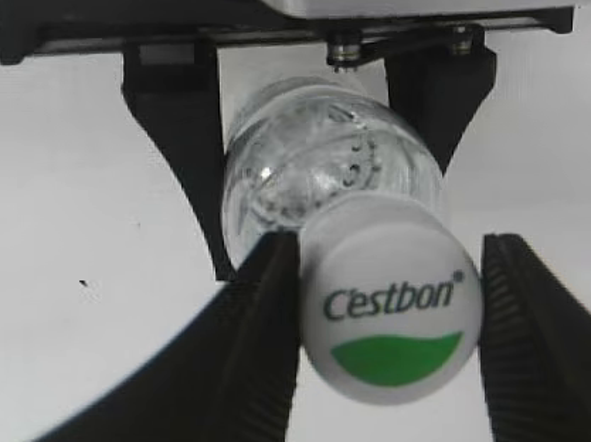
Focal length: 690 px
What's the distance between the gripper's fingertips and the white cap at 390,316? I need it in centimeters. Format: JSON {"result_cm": 1.2}
